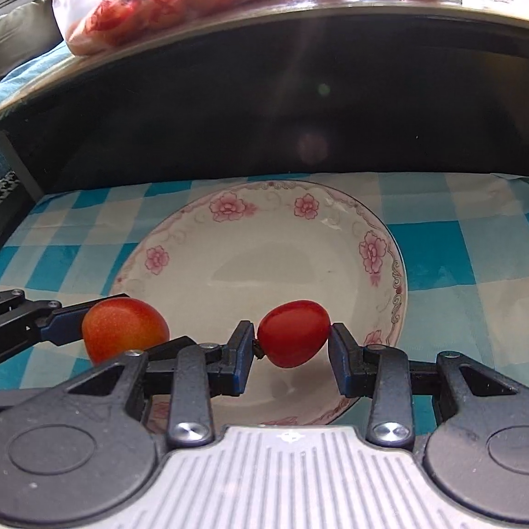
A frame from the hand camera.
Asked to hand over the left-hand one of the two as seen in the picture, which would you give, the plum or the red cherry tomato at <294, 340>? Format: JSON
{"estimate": "the plum"}
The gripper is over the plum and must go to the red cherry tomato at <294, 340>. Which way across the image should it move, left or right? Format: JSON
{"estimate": "right"}
